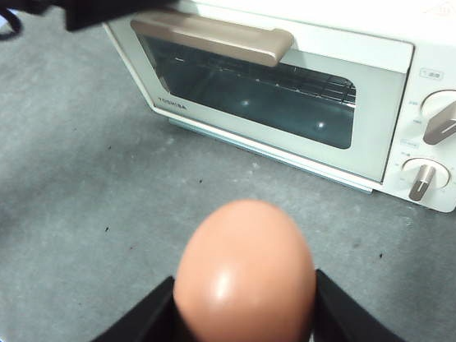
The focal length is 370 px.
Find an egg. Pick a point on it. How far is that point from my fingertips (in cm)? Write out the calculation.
Where the fingertips would meet: at (245, 285), depth: about 12.3 cm
Egg: at (246, 284), depth: about 9.6 cm
Ahead = object depth - fingertip depth = 9.6 - 12.3 = -2.7 cm
Right of the fingertips: about 0.0 cm
Down from the fingertips: about -0.7 cm
Straight-line distance = sqrt(ahead^2 + right^2 + down^2) = sqrt((-2.7)^2 + 0.0^2 + (-0.7)^2) = 2.8 cm
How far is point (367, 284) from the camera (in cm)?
35.0
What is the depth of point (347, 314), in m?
0.09
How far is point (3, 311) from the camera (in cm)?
40.4
